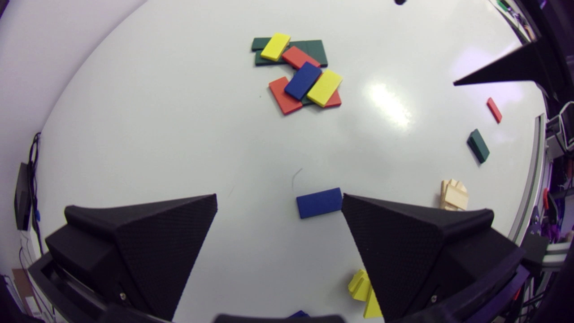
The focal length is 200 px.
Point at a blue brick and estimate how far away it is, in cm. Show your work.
Pixel: (319, 202)
Edge pixels: (317, 192), (322, 214)
Size in the image = sqrt((322 - 317)**2 + (214 - 192)**2) = 23 px
Physical size ~ 2.1 cm
Distance from the camera = focal length * physical size / size in the image = 200 * 2.1 / 23 = 18.3 cm
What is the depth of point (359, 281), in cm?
13.9
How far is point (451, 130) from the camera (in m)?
0.188
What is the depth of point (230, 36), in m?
0.253
